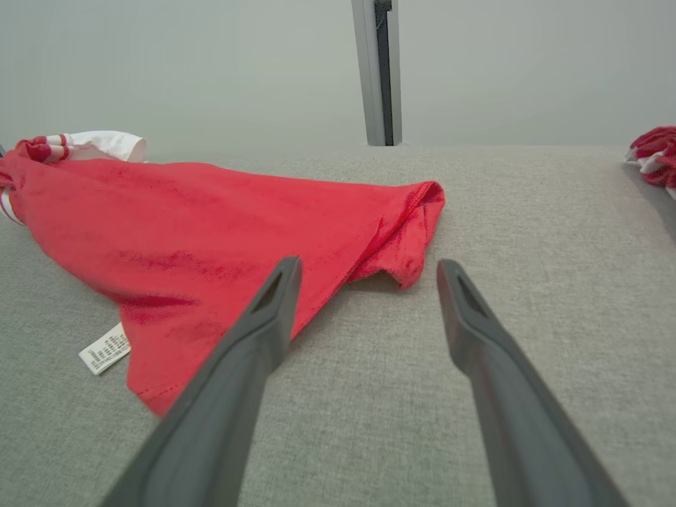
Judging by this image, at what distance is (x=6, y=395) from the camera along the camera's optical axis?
0.191 meters

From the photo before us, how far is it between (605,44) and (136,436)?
725 millimetres

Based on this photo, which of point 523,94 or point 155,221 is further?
point 523,94

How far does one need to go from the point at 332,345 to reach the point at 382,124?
1.910ft

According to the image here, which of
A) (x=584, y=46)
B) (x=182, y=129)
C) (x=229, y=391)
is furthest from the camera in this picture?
(x=182, y=129)

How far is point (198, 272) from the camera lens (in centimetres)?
19.9

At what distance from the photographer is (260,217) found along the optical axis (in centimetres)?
23.1

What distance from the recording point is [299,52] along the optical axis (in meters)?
0.616

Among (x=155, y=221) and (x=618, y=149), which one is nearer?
(x=155, y=221)

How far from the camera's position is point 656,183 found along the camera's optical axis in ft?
0.786

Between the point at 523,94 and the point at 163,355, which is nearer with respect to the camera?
the point at 163,355

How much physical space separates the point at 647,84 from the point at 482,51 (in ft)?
0.903

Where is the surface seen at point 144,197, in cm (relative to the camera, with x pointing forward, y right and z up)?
(23.9, -12.8, 3.7)

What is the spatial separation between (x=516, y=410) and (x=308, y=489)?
10.3 centimetres

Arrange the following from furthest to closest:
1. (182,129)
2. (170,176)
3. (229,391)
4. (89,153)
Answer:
(182,129), (89,153), (170,176), (229,391)

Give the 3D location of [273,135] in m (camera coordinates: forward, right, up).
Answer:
(0.730, -0.133, 0.247)

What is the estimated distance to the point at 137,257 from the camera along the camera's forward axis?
7.92 inches

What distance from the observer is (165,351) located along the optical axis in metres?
0.172

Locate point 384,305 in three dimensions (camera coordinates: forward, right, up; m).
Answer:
(0.188, 0.025, -0.029)

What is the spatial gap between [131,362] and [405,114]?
0.606 m

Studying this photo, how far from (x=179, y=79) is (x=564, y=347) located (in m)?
0.808

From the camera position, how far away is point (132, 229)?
216 mm

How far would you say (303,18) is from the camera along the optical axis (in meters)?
0.582
